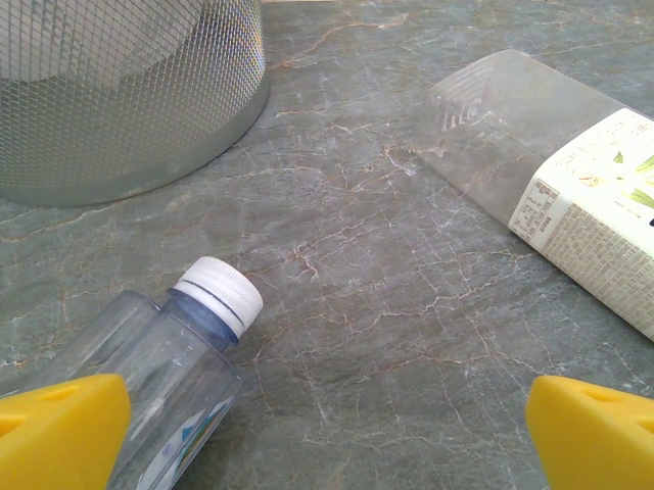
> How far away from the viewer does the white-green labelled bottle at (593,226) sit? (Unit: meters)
0.16 meters
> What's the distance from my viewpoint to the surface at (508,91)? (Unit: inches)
8 inches
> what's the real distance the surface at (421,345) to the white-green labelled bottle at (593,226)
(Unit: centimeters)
8 centimeters
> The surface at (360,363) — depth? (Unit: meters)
0.17 meters
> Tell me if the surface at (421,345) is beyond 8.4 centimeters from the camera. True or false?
True
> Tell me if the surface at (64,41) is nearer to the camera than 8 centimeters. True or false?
False
